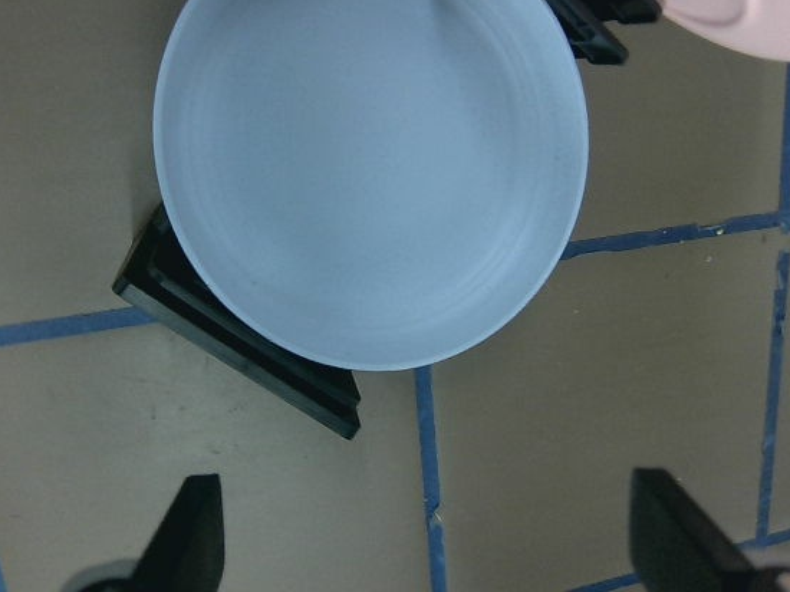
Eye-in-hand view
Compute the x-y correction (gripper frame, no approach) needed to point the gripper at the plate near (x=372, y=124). 12 mm to the left; 99 mm up
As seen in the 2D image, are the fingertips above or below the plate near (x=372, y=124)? below
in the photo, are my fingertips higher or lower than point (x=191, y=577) higher
